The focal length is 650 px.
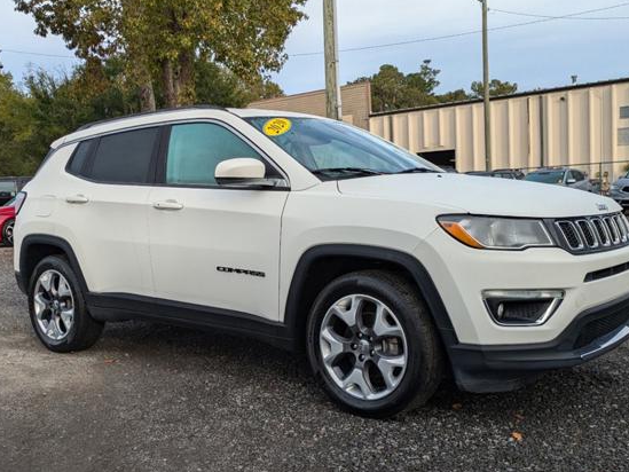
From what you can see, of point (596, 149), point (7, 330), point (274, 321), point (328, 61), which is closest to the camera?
point (274, 321)

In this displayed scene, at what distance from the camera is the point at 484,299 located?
308 centimetres

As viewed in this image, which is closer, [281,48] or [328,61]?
[328,61]

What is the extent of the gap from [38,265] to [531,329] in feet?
13.0

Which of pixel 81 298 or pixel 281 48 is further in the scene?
pixel 281 48

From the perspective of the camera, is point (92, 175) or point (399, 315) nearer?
point (399, 315)

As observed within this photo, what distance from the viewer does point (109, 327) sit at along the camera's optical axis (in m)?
6.15

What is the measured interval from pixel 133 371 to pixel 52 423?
97 cm

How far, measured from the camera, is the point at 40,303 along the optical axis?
17.4 ft

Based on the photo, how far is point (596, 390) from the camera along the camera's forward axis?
3.82m

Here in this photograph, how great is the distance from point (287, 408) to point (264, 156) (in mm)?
1490

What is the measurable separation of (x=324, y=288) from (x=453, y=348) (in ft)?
2.71

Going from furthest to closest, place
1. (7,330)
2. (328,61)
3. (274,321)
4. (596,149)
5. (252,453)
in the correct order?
(596,149) → (328,61) → (7,330) → (274,321) → (252,453)

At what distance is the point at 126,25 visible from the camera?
15813 mm

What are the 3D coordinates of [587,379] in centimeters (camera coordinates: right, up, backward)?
(169, -89, -400)

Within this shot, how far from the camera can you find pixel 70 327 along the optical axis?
505 centimetres

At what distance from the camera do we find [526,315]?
310 centimetres

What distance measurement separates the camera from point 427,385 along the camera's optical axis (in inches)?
129

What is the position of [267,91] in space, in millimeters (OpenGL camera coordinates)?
(-4247, 13116, -59401)

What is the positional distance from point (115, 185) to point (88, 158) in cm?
53

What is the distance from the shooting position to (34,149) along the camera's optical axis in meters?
38.1

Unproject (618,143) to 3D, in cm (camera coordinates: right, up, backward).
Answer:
(1425, 433, -3053)

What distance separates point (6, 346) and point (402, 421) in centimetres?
365
